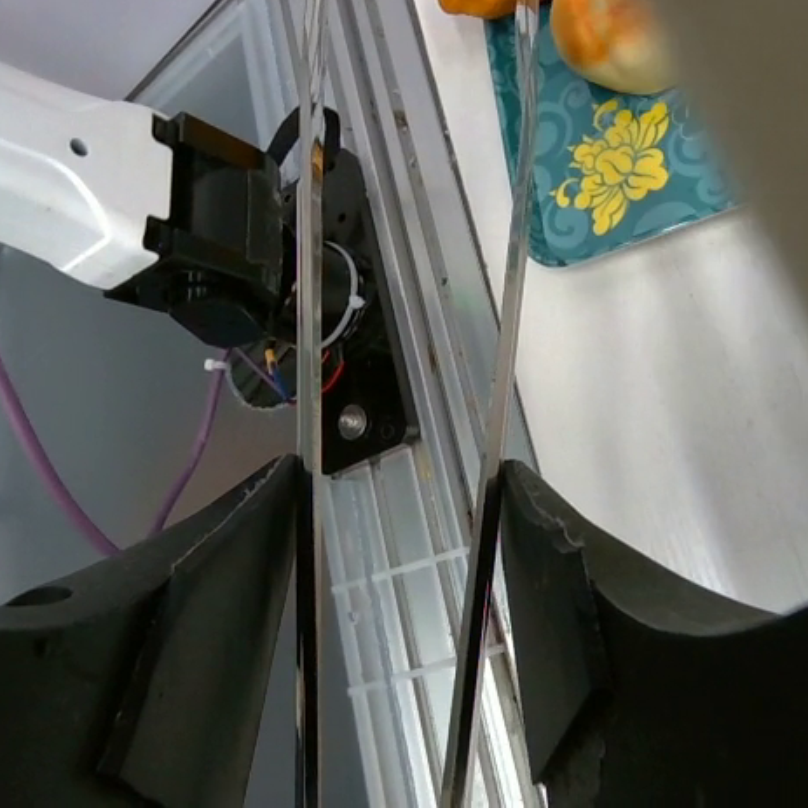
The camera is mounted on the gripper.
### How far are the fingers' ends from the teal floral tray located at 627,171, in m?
0.23m

